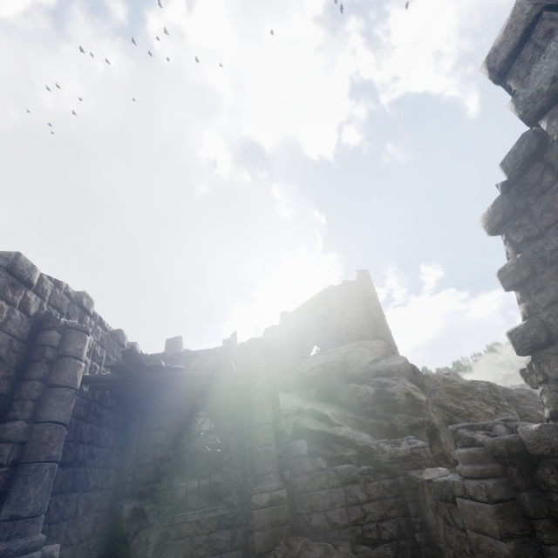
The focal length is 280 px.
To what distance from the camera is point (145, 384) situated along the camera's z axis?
700 cm

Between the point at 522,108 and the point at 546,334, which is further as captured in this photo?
the point at 546,334

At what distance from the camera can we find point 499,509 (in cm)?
456

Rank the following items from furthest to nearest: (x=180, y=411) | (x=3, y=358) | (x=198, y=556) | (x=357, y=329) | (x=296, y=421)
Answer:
(x=357, y=329) → (x=296, y=421) → (x=180, y=411) → (x=198, y=556) → (x=3, y=358)

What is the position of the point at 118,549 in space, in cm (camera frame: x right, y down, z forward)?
(-423, 711, 733)

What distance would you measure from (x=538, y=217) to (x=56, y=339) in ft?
29.1

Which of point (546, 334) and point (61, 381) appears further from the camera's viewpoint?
point (61, 381)

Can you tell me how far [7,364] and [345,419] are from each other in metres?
13.4

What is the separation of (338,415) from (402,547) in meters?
5.99

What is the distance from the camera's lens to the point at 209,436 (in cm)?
1204

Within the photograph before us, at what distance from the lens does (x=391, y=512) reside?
27.8 ft

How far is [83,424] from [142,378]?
203 centimetres

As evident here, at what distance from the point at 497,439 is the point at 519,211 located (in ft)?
13.1

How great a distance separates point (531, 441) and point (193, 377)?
256 inches

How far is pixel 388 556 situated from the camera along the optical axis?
7.68 metres

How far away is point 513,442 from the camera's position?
16.1ft

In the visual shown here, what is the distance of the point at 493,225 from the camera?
4.98m

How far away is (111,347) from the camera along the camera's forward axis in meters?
8.48

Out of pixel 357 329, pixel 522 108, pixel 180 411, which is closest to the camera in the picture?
pixel 522 108

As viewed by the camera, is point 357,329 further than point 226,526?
Yes

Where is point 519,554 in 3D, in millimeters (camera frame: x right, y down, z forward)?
(3676, 4209, 4270)

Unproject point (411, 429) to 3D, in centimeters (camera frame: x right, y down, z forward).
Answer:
(627, 714, 1325)

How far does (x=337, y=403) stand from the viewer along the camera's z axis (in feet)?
52.8
